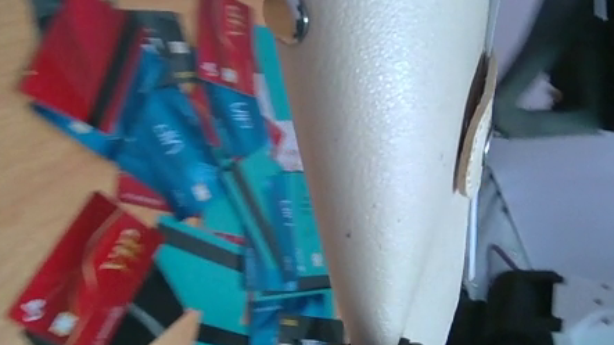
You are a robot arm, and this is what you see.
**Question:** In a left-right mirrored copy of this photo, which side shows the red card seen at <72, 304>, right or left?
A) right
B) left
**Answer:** A) right

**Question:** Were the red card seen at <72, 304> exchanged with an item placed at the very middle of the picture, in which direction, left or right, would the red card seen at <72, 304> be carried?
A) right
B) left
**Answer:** A) right

